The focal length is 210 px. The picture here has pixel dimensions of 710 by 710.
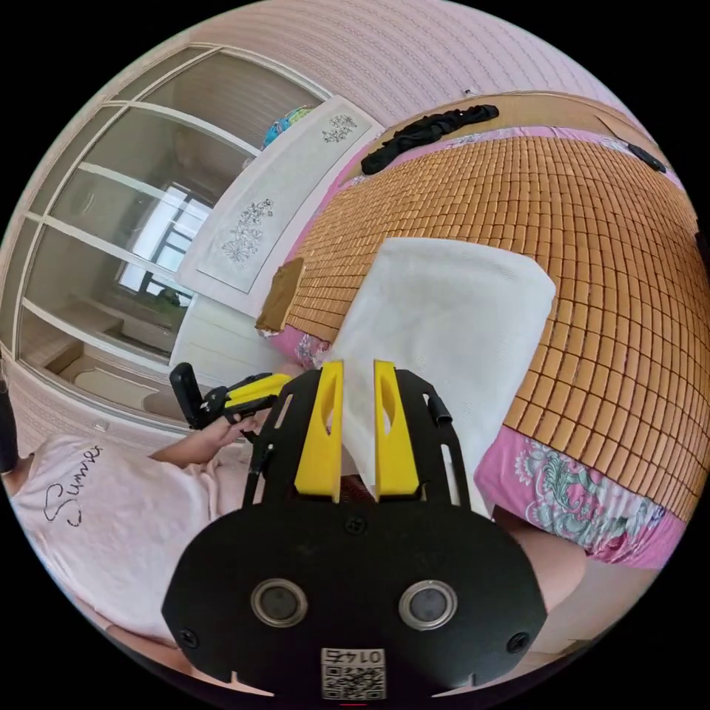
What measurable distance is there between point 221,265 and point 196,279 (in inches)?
6.47

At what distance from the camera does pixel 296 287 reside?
30.03 inches

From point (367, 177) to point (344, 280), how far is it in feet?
2.340

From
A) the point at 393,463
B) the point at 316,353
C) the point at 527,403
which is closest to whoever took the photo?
the point at 393,463

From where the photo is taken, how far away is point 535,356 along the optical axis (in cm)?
20.5

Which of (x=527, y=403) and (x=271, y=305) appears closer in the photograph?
(x=527, y=403)

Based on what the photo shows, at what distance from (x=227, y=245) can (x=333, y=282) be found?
2.710 feet

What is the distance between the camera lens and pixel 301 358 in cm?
59.1

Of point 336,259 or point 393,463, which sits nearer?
point 393,463

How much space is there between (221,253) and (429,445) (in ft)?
4.253

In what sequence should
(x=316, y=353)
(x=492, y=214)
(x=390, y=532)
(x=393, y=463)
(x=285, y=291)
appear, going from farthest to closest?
(x=285, y=291) → (x=316, y=353) → (x=492, y=214) → (x=393, y=463) → (x=390, y=532)

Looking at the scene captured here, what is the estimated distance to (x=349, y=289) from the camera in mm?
519

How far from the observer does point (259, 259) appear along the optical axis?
3.343ft

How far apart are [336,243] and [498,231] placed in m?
0.569

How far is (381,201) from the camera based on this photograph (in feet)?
1.927

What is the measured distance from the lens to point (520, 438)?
0.194 metres

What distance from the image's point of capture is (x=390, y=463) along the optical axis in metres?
0.065

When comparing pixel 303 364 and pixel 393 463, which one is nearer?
pixel 393 463

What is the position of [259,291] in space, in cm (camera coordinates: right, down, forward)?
(-56.6, -40.9, 108.2)

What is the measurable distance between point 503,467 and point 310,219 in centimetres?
139.6

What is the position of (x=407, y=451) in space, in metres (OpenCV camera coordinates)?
(0.019, 0.032, 0.068)

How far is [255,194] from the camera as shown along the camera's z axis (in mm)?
864

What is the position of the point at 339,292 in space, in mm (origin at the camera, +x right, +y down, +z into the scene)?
(-48, -190, 549)
